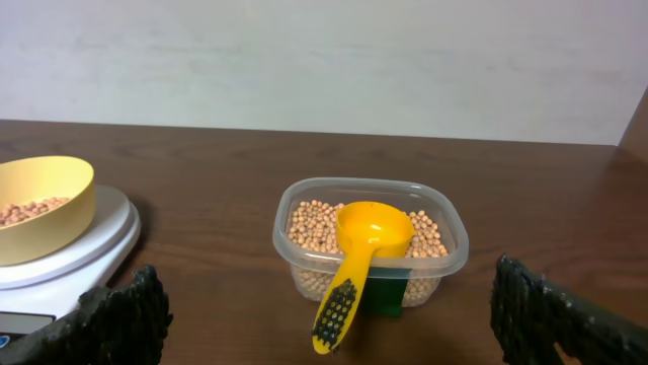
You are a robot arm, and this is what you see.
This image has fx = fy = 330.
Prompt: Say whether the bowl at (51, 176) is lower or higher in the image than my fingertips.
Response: Higher.

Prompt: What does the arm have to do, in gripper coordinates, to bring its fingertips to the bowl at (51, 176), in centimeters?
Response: 27.4 centimeters to the left, 6.1 centimeters down, 22.6 centimeters forward.

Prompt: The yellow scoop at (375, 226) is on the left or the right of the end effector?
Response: Right.

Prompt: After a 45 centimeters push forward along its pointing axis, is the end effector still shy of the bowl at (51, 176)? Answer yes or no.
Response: No.

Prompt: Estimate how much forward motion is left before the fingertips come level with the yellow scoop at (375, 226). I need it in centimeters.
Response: 17.4 centimeters.

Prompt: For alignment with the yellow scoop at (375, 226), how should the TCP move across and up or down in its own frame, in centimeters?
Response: 4.6 centimeters to the right, 8.5 centimeters down.

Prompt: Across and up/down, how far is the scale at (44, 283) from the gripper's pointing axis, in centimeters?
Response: 23.1 centimeters to the left, 11.8 centimeters down.

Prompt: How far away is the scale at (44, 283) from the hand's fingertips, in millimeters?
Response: 293 millimeters.

